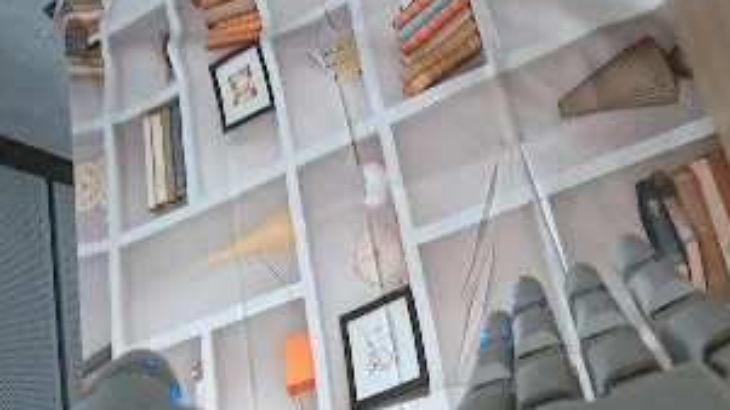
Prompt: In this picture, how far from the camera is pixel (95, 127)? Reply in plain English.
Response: I'd say 99.5 centimeters.

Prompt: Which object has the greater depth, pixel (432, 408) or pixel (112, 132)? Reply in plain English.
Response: Pixel (112, 132) is deeper.

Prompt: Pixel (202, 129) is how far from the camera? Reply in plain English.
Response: Roughly 86.6 centimeters.

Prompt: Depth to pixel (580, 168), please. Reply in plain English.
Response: Looks like 55.4 centimeters.

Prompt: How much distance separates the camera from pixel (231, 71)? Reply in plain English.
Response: Pixel (231, 71) sits about 86.9 centimeters away.

